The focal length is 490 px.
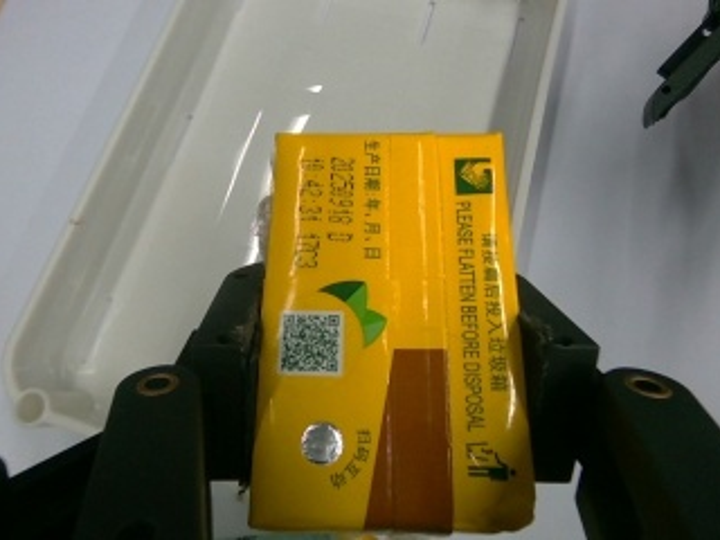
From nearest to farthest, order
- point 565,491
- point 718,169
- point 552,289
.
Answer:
point 565,491, point 552,289, point 718,169

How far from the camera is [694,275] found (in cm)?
25.7

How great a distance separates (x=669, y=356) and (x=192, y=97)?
291 mm

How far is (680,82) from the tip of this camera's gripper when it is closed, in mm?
173

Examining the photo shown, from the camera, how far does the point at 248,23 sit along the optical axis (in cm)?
30.1

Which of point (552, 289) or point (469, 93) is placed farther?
point (469, 93)

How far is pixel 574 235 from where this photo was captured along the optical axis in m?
0.263

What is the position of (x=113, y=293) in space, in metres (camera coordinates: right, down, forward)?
(-0.131, 0.013, 0.251)

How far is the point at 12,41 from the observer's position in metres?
0.300

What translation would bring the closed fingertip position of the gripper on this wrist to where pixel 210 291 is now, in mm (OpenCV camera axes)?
(-81, 4, 137)

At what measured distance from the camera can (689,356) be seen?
0.246 m

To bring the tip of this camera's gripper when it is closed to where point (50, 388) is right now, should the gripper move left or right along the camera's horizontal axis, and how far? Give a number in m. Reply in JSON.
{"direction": "left", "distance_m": 0.150}

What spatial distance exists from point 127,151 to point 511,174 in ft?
0.642

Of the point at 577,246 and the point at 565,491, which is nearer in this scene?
the point at 565,491

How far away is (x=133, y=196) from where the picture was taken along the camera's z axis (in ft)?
0.859

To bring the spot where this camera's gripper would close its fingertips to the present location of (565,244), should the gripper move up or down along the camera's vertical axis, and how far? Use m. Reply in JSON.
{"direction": "up", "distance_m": 0.021}

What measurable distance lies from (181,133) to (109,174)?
0.184 feet

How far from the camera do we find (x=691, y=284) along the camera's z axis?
25.6 centimetres

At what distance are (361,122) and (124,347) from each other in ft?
0.584

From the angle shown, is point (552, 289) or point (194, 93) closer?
point (552, 289)

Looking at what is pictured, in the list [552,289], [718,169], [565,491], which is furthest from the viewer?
[718,169]

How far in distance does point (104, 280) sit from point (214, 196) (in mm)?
73

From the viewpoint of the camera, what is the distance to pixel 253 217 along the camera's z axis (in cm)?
26.5

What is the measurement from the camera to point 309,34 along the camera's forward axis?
29.9 centimetres

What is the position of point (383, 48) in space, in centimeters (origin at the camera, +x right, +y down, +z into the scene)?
(1.4, -13.4, 29.7)

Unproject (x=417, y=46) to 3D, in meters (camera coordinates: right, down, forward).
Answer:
(0.034, -0.135, 0.297)

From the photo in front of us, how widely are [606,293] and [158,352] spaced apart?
0.229 meters
